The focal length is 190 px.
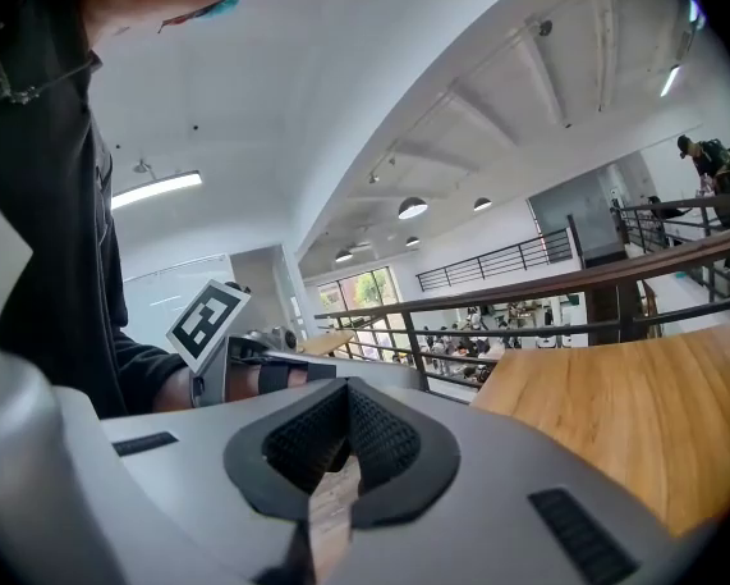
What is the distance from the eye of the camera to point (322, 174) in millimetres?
1684

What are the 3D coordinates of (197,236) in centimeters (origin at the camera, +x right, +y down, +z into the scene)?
(-247.7, -83.3, 221.5)

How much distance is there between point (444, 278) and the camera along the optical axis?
6914 millimetres

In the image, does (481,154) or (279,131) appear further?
(481,154)

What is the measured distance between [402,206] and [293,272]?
2015mm

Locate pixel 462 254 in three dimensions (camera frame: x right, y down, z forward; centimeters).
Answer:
(334.0, -129.3, 624.0)

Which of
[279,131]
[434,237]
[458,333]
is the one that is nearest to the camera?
[458,333]

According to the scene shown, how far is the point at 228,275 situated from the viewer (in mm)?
2422

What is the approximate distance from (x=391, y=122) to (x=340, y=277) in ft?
18.008

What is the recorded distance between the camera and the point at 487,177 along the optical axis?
4652 millimetres

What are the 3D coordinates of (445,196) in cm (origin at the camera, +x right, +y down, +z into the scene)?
(261.9, -304.7, 562.0)

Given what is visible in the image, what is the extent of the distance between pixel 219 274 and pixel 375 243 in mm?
4685

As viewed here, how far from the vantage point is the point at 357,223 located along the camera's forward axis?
18.825 ft

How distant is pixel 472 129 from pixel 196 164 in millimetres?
5014

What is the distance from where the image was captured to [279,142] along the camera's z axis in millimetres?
2197

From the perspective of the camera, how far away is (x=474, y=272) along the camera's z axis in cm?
598.2

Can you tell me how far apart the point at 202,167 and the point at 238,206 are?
819 mm

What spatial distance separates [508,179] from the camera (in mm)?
4281

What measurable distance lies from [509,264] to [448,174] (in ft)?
10.342

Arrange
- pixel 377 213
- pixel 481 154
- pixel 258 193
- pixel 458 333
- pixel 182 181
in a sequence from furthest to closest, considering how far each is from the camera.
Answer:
pixel 377 213
pixel 481 154
pixel 258 193
pixel 182 181
pixel 458 333

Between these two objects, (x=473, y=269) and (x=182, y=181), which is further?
(x=473, y=269)

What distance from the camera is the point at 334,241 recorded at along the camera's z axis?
19.000 feet

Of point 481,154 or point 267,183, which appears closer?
point 267,183
